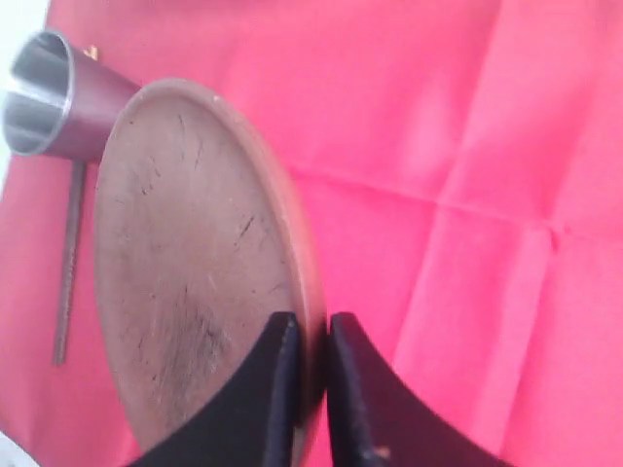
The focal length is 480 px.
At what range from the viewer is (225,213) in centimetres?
14.1

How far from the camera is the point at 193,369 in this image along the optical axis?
16.0cm

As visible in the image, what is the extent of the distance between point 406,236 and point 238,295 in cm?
12.2

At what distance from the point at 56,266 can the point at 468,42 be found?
344 mm

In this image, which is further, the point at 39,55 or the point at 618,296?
the point at 39,55

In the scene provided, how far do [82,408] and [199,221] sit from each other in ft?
0.910

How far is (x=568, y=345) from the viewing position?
0.644 feet

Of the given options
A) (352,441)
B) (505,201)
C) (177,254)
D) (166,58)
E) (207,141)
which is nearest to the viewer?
(352,441)

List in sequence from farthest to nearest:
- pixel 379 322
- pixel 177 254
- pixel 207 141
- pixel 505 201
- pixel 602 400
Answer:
pixel 379 322, pixel 505 201, pixel 602 400, pixel 177 254, pixel 207 141

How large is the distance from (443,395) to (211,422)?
175 millimetres

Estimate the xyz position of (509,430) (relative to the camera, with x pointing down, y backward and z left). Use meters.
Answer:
(0.091, -0.204, -0.084)

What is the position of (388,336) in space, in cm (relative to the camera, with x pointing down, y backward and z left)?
(6.1, -23.8, -3.9)

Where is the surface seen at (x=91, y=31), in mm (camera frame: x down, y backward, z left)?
(-150, -399, 180)

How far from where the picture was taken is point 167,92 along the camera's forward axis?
5.91 inches

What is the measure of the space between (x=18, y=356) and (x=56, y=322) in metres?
0.061

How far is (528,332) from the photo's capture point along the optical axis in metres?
0.205

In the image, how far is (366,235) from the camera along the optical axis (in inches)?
9.87

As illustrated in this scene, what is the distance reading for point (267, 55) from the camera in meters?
0.298

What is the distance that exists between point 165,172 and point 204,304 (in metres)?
0.046

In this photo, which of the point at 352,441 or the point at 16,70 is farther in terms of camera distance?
the point at 16,70

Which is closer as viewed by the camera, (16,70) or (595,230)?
(595,230)

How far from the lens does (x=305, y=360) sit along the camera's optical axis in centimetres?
9.9

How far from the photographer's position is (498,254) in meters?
0.214
